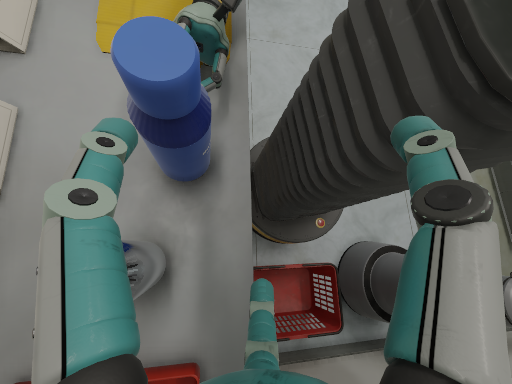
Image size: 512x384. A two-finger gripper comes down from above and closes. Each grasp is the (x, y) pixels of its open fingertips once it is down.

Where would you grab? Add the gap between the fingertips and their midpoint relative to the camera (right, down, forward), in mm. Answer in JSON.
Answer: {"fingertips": [[112, 86], [211, 76]], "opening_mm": 90, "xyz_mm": [-87, -106, 215]}

